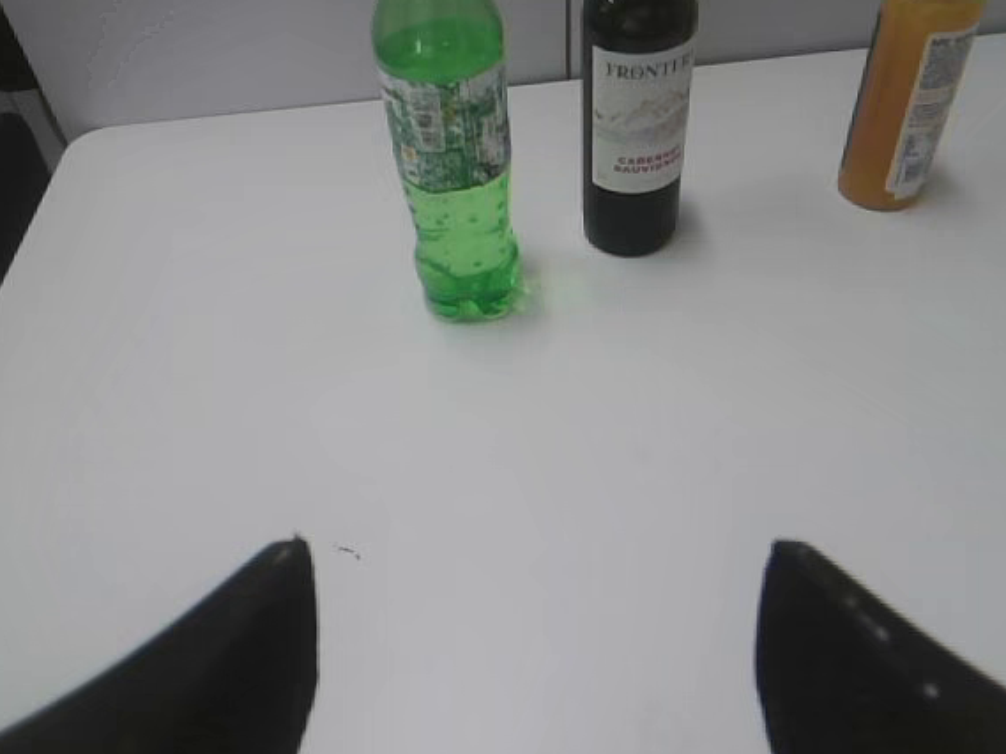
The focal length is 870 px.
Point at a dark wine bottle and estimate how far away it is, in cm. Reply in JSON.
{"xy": [640, 18], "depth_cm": 42.4}
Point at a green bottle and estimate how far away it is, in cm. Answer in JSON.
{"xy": [435, 29], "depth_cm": 38.3}
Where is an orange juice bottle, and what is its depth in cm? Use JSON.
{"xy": [930, 15], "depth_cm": 45.9}
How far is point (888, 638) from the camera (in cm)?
9.1
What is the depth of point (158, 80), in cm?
66.5
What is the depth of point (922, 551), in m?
0.395
